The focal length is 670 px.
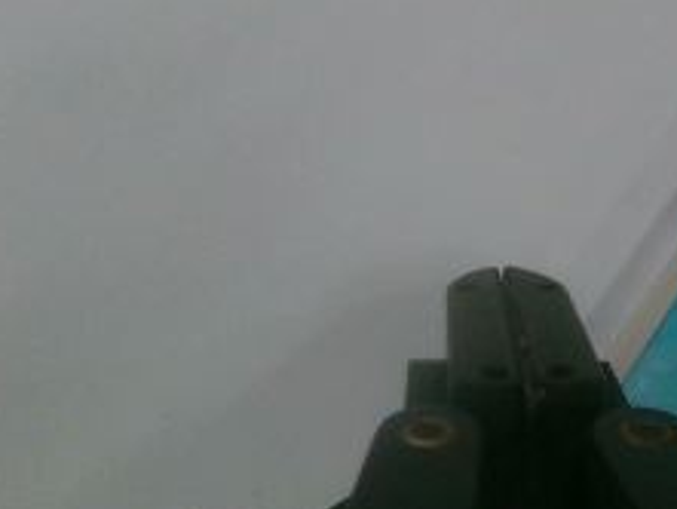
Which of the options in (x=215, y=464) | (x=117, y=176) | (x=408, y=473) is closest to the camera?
(x=408, y=473)

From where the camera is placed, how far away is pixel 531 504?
6.8 centimetres

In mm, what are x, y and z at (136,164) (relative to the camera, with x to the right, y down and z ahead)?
(-36, -16, 129)

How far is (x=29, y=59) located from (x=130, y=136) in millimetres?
27

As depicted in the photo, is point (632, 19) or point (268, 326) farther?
point (632, 19)

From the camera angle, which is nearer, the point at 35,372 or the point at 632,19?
the point at 35,372

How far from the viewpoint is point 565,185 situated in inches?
4.81

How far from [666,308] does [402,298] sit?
0.155ft

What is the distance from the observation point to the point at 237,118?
13.2 cm

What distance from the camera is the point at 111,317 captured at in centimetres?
11.7

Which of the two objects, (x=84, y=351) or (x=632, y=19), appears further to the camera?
(x=632, y=19)

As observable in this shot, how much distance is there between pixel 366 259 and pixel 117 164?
0.161 ft

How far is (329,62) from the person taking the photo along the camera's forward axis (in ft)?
0.447

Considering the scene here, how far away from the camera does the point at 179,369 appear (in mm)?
113

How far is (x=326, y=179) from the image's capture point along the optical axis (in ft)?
0.412

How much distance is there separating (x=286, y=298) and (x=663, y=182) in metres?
0.074

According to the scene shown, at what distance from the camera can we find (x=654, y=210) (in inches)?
4.69

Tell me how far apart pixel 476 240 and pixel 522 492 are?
5.9 centimetres

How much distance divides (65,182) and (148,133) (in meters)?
0.017

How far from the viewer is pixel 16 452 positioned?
0.359 ft

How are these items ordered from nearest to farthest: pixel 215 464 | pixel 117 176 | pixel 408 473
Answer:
1. pixel 408 473
2. pixel 215 464
3. pixel 117 176

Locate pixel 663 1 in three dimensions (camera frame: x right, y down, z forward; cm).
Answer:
(7.1, -5.6, 13.9)

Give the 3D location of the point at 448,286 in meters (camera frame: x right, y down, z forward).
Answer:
(0.019, 0.006, 0.113)
